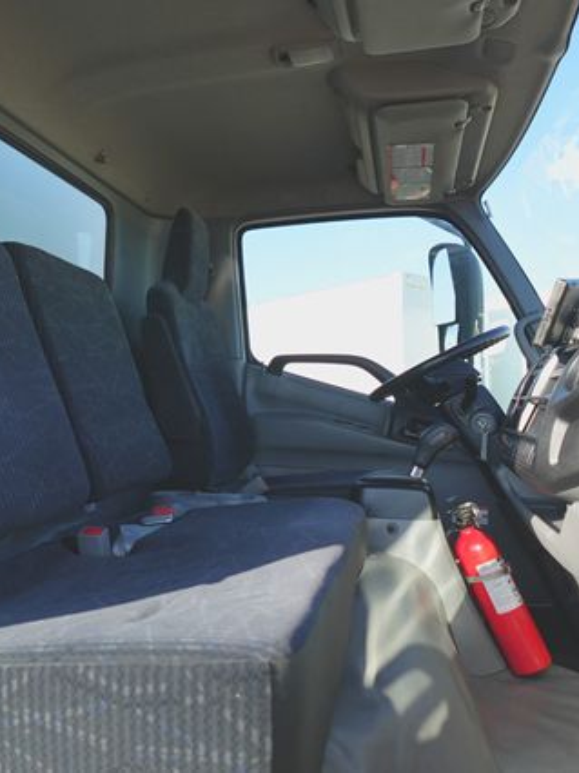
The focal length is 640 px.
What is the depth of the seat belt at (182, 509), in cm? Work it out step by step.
Opposite edges: (112, 553), (263, 495)
Actual span: about 33.2 cm
Span in the image = sqrt((263 - 112)^2 + (553 - 495)^2) = 162 px
Depth = focal length * actual span / span in the image = 640 * 33.2 / 162 = 131.2 cm
